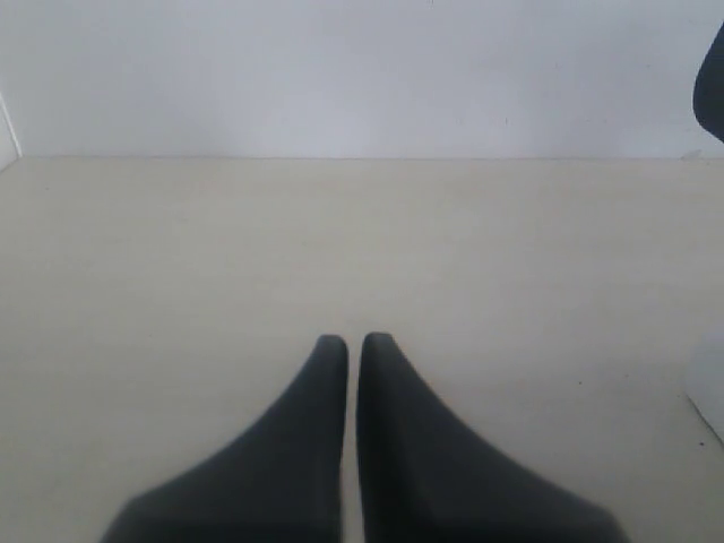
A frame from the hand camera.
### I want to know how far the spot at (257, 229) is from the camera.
Approx. 53.3 centimetres

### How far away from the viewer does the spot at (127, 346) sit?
Approx. 39.2 centimetres

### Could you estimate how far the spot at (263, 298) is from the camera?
Approx. 43.9 centimetres

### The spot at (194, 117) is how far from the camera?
Approx. 63.9 centimetres

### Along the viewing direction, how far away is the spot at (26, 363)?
Approx. 37.7 centimetres

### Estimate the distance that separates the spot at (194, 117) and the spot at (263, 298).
Approx. 29.7 centimetres

